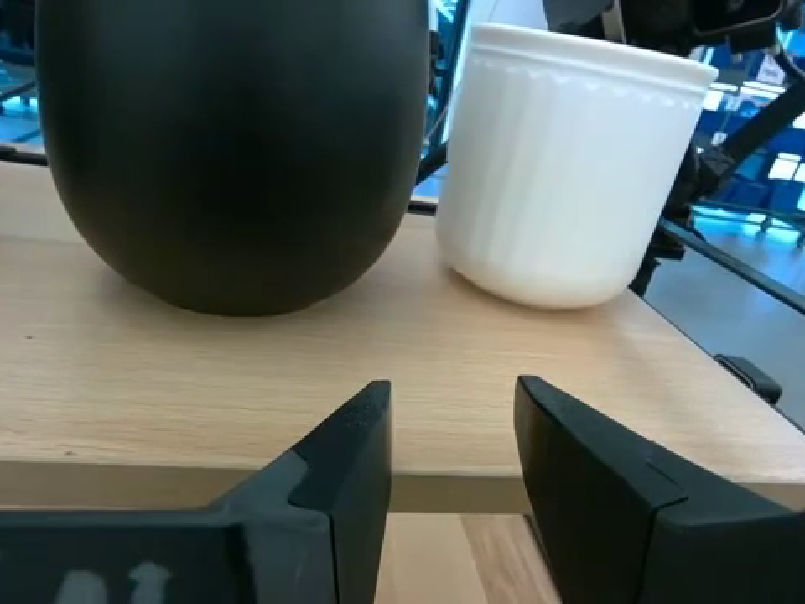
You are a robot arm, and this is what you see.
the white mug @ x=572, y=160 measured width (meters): 0.07
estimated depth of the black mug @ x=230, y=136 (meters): 0.12
